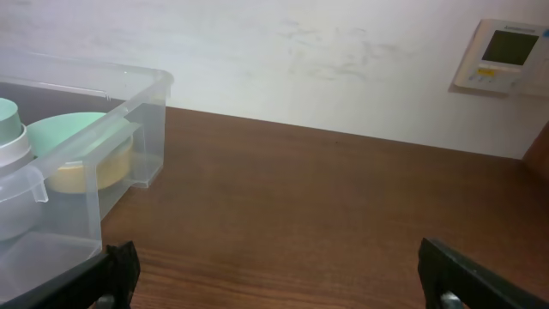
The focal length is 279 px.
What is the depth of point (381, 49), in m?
0.538
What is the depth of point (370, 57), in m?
0.546
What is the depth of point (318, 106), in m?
0.603
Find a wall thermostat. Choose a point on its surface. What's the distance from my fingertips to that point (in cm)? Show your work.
Where the fingertips would meet: pixel (271, 256), depth ≈ 9.5 cm
Wall thermostat: pixel (502, 56), depth ≈ 51.8 cm
Forward = object depth - fingertip depth = 51.8 - 9.5 = 42.3 cm
Right of the fingertips ≈ 43.3 cm
Down from the fingertips ≈ -21.7 cm
Straight-line distance = sqrt(forward^2 + right^2 + down^2) = sqrt(42.3^2 + 43.3^2 + (-21.7)^2) = 64.3 cm
